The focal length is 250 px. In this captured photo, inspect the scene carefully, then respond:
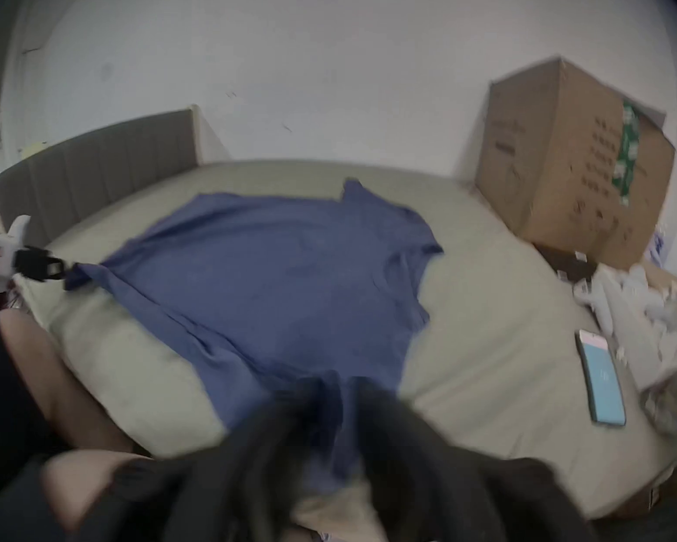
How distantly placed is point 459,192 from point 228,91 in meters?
1.260

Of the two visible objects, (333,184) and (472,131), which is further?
(472,131)

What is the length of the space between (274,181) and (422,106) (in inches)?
29.72

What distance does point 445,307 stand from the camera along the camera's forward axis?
293mm

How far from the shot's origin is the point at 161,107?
3.675 feet

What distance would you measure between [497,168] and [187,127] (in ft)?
5.026

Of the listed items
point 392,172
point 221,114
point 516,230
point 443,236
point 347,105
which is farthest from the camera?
point 221,114

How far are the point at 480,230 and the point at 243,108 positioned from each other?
4.176 ft

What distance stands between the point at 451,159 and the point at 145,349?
1236mm

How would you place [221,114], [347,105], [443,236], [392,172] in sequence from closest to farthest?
[443,236] < [392,172] < [347,105] < [221,114]

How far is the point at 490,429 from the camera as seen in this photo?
0.543 feet

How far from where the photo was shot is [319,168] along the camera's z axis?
833mm

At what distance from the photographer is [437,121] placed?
36.30 inches

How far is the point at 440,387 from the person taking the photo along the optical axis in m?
0.204

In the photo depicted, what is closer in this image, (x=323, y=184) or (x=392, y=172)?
(x=323, y=184)

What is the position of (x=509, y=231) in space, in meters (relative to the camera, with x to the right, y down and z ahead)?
(0.417, -0.098, 0.510)

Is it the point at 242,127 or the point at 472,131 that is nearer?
the point at 472,131

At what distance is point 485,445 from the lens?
15.4cm

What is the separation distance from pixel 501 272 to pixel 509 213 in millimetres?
357

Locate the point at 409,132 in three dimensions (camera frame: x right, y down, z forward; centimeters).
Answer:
(32.3, -62.9, 98.5)

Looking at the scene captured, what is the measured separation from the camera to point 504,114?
642mm

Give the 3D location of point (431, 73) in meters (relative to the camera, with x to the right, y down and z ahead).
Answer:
(0.407, -0.851, 0.798)

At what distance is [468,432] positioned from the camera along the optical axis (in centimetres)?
16.6
